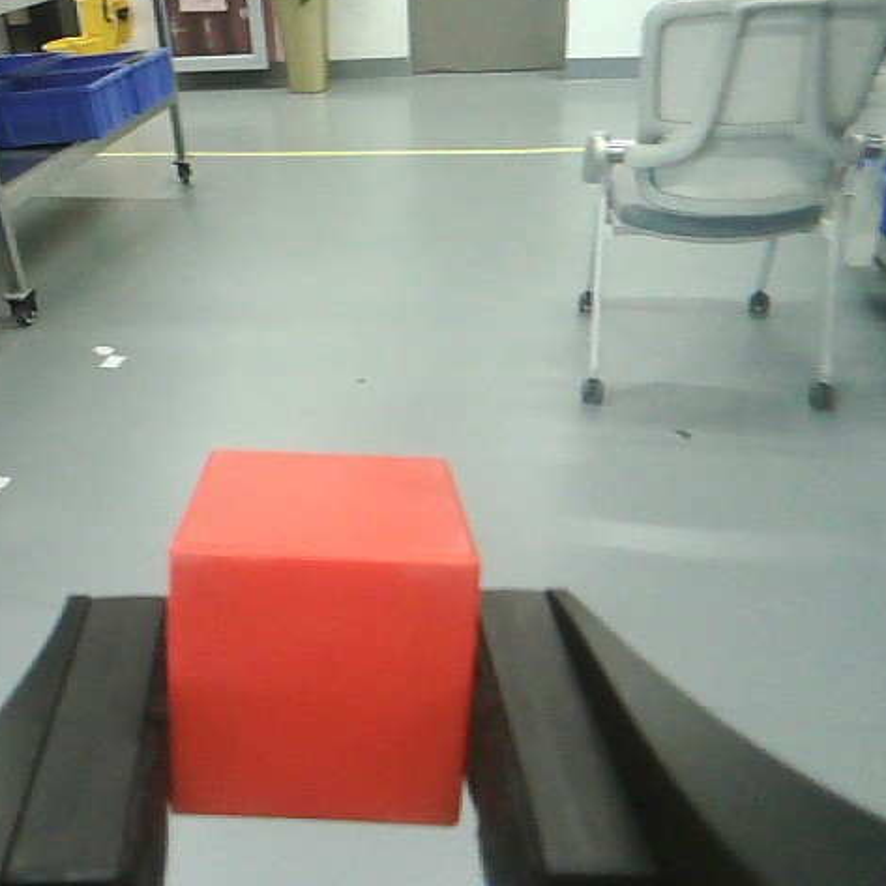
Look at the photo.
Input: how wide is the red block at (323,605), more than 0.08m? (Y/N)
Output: N
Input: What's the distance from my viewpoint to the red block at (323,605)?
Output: The depth at the red block at (323,605) is 0.10m.
